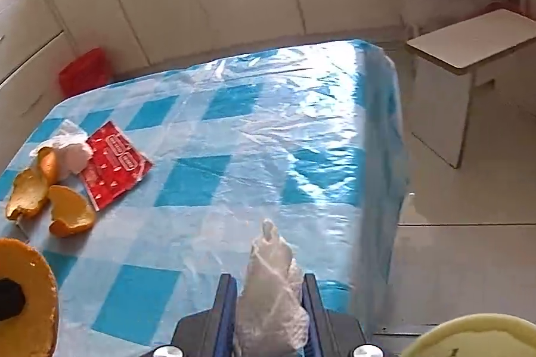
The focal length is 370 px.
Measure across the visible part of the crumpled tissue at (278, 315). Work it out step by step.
Real size ≈ 2.0 cm
Opposite edges: (235, 314), (308, 317)
Apparent size = sqrt((308 - 235)^2 + (317 - 314)^2) = 73 px
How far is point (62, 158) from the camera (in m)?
0.364
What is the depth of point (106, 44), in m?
1.495
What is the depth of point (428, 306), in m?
0.587
